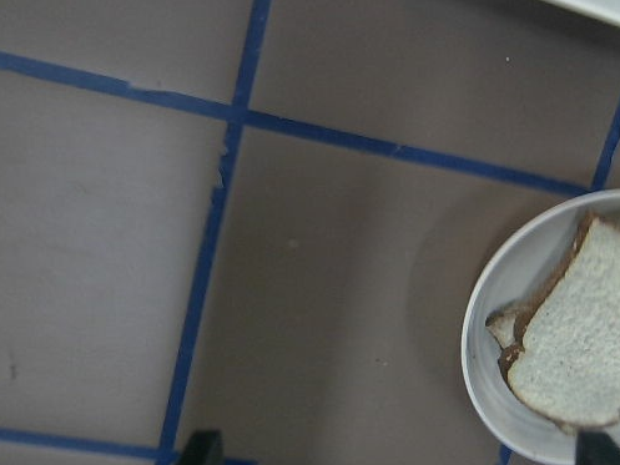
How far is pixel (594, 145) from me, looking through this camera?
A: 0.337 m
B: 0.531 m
A: 0.337 m

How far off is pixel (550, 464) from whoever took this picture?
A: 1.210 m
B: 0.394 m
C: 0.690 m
B: 0.394 m

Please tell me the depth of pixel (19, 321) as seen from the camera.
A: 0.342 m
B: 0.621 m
A: 0.342 m

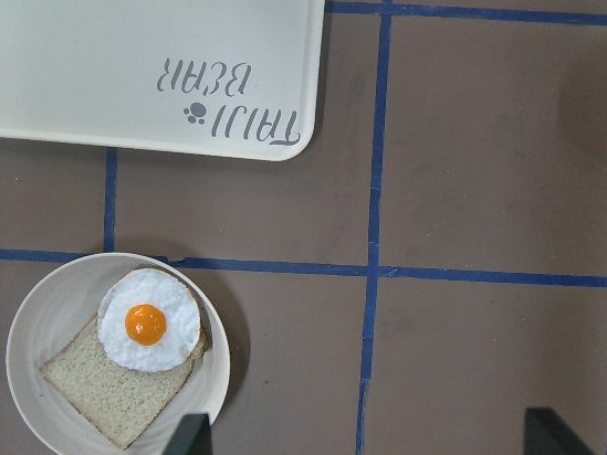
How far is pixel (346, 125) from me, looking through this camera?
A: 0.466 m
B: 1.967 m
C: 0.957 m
A: 0.466 m

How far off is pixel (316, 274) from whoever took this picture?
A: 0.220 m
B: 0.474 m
B: 0.474 m

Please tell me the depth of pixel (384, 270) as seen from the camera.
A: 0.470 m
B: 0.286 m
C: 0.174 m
A: 0.470 m

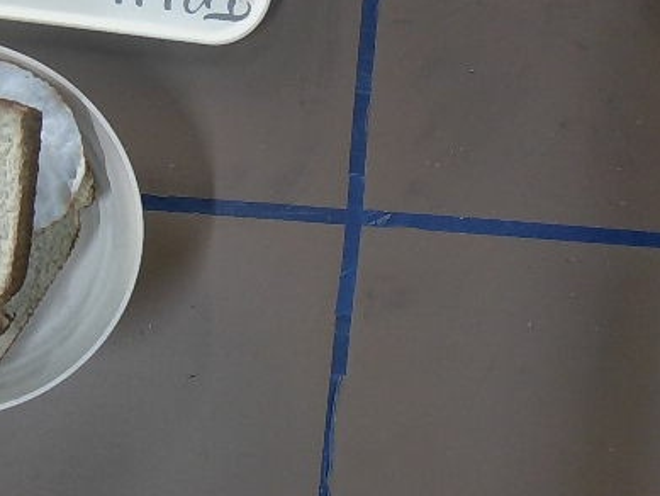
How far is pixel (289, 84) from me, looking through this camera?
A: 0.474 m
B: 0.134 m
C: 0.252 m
A: 0.474 m

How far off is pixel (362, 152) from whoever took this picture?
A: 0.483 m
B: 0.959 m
A: 0.483 m

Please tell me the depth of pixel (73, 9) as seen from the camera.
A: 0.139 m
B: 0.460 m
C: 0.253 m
B: 0.460 m

